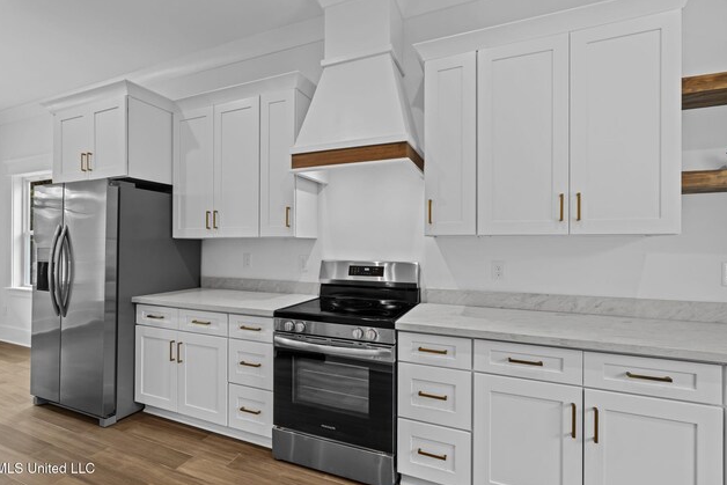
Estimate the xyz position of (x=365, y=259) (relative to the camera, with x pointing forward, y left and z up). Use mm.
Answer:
(2742, -13, -127)

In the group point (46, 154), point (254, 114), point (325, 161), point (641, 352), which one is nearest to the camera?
point (641, 352)

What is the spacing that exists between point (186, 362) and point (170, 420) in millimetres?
537

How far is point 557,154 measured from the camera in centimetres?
193

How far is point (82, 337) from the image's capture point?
2779 mm

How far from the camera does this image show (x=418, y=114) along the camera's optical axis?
261cm

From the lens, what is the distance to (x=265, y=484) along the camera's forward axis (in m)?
2.05

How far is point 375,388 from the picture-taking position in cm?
199

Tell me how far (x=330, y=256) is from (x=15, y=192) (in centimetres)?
462

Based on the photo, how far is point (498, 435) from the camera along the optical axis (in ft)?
5.87

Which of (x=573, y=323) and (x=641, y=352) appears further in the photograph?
(x=573, y=323)

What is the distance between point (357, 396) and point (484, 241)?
4.06 feet

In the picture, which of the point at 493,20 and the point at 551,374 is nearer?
the point at 551,374

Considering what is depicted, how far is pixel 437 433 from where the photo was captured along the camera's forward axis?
1.90 meters

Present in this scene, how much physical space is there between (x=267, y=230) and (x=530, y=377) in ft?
6.32

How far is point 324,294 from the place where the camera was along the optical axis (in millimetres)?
2780

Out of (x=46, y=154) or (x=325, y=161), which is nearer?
(x=325, y=161)

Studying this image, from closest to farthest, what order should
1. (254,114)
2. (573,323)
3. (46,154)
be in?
(573,323) → (254,114) → (46,154)

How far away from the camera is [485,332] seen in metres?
1.78

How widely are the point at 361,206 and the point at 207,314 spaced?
1304 millimetres

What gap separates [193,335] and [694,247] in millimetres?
3050

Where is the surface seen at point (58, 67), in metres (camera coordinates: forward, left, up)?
(3.63, 2.94, 1.69)

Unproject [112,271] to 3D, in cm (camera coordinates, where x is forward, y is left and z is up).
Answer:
(270, 180, -21)
